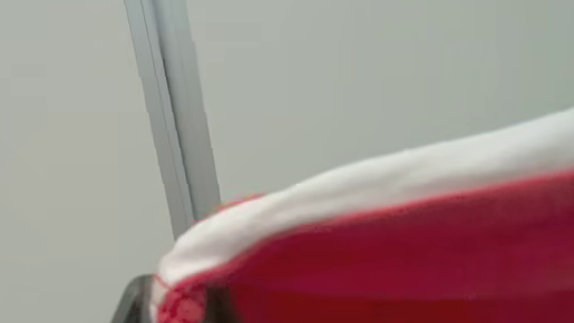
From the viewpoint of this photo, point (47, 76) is 23.2 inches away.
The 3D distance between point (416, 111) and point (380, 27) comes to 5.3 inches.
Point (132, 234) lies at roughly 25.2 inches from the camera.
